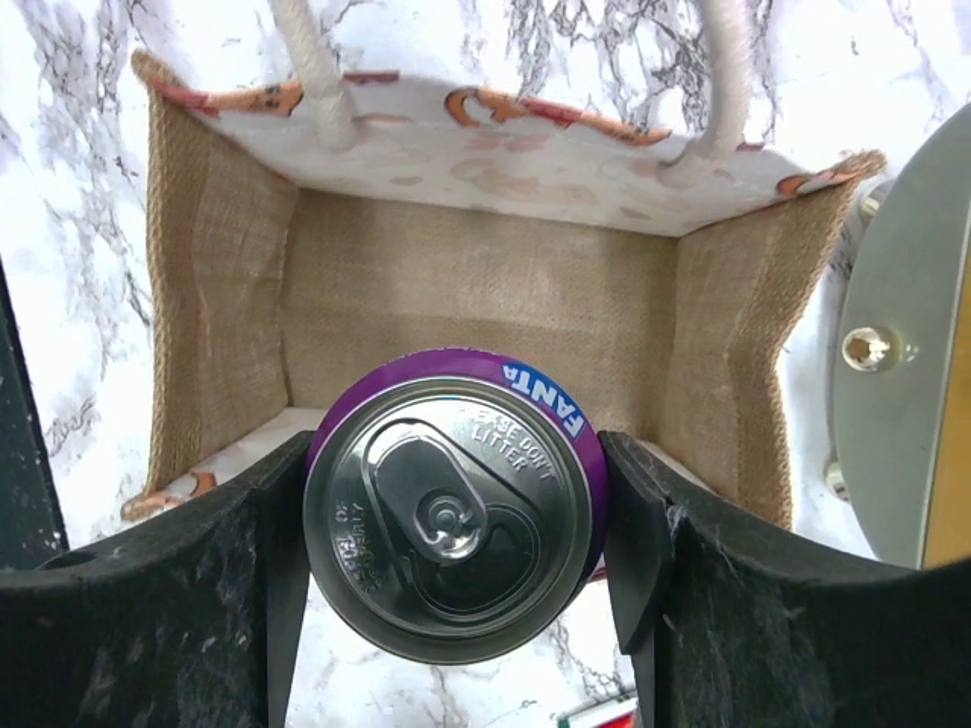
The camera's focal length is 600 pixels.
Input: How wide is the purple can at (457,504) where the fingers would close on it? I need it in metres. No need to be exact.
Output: It measures about 0.06 m.
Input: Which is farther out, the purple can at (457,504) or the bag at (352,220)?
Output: My answer is the bag.
